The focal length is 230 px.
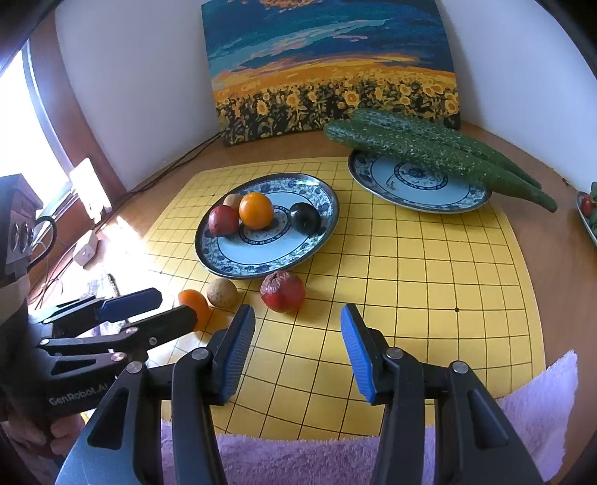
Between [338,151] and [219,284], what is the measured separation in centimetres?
25.7

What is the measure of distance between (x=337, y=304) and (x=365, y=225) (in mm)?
82

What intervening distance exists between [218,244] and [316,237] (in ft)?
0.33

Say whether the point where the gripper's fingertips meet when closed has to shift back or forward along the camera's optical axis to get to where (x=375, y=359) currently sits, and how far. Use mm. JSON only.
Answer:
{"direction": "back", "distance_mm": 59}

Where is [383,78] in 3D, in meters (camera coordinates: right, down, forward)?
(0.152, -0.309, 0.309)

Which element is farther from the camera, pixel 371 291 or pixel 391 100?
pixel 391 100

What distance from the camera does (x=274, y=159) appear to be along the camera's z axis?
1.108 feet

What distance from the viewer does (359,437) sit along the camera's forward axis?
97 millimetres

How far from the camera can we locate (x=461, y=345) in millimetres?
116

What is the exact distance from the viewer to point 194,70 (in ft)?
1.21

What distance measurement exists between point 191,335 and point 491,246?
0.28m

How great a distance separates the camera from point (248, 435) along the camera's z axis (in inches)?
4.27

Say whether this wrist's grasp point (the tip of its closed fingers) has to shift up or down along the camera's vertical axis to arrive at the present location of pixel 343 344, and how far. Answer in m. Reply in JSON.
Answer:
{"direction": "down", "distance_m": 0.026}

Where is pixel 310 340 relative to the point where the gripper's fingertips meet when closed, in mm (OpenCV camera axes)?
(7, 25, 18)

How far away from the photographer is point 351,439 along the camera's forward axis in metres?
0.10

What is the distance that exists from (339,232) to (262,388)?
14.4cm

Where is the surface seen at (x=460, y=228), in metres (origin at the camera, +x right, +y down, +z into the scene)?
(0.151, -0.020, 0.177)

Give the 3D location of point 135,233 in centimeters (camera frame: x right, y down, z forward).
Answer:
(-26.5, -2.6, 30.3)

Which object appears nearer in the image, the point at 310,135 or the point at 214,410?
the point at 214,410

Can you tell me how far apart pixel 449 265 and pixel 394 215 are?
2.83 inches

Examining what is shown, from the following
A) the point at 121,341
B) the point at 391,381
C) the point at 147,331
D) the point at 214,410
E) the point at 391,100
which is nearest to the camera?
the point at 391,381

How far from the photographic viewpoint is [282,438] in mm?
105

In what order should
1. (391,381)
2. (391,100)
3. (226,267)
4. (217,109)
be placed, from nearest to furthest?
(391,381) < (226,267) < (391,100) < (217,109)

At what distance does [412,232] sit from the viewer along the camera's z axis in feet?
0.61

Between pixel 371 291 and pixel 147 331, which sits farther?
pixel 371 291

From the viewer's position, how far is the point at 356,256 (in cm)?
18.4

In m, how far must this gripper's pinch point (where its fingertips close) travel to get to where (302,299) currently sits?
0.03
